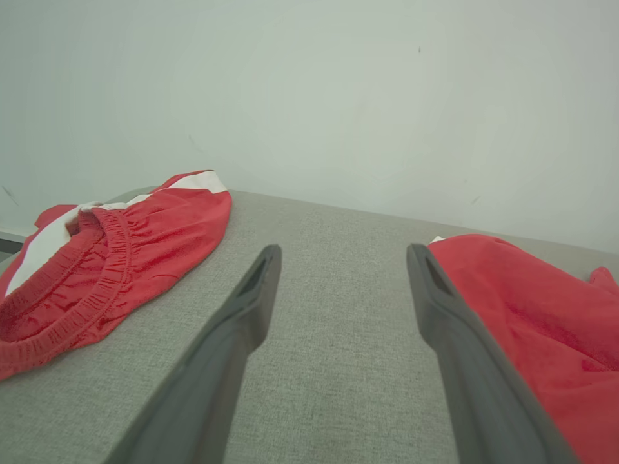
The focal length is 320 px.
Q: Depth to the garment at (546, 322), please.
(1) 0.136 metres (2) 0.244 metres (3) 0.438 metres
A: 2
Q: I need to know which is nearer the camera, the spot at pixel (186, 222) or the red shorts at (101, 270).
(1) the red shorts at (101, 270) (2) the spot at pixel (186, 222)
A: 1
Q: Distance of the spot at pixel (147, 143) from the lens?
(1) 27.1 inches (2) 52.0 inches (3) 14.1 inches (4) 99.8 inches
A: 1
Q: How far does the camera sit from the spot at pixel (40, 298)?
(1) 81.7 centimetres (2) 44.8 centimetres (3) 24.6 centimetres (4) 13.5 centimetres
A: 3
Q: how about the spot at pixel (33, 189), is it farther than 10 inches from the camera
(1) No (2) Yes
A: 2
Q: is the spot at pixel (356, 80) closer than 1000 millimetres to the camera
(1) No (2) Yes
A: 2
